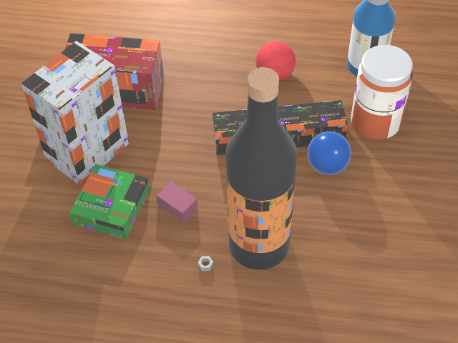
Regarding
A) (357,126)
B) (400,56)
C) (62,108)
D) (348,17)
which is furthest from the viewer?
(348,17)

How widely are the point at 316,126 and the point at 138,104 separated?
25.3cm

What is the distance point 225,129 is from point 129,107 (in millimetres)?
159

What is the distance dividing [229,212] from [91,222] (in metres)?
0.19

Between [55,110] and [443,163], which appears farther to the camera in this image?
[443,163]

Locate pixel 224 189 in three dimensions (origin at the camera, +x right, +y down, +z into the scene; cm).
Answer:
(-0.6, 2.4, 107.5)

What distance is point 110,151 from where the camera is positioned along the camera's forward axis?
1094mm

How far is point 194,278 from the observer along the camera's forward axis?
3.275ft

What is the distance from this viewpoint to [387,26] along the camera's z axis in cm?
110.9

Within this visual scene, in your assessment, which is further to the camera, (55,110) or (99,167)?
(99,167)

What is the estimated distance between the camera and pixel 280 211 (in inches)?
35.88

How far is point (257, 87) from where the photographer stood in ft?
2.55

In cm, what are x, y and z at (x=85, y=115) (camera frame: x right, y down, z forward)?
(-17.5, -6.9, 100.5)

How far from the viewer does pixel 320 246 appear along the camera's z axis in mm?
1021

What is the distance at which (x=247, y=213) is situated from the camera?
2.978 ft

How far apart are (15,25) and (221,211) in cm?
47.1

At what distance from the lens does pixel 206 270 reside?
3.289 ft
